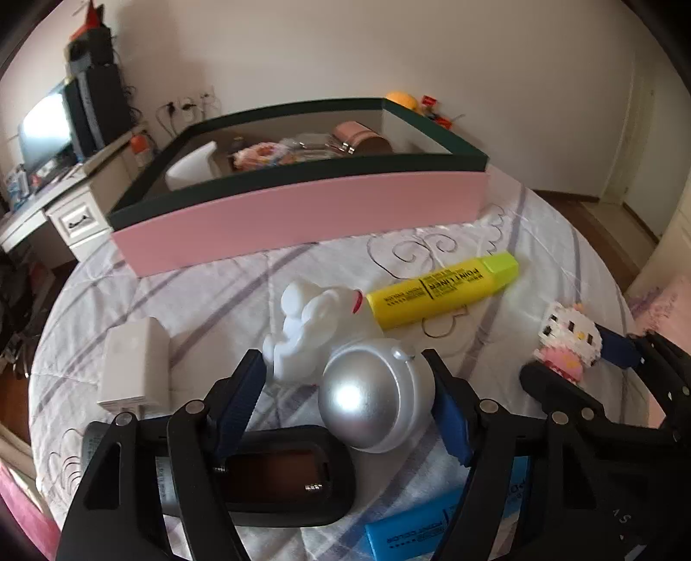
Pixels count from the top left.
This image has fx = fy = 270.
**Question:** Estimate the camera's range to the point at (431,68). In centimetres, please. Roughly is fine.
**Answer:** 92

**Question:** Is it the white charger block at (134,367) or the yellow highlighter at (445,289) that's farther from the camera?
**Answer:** yellow highlighter

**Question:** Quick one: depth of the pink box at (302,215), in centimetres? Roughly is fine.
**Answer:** 16

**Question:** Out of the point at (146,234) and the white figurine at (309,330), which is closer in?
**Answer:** white figurine at (309,330)

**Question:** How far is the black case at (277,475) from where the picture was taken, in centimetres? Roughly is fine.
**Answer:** 8

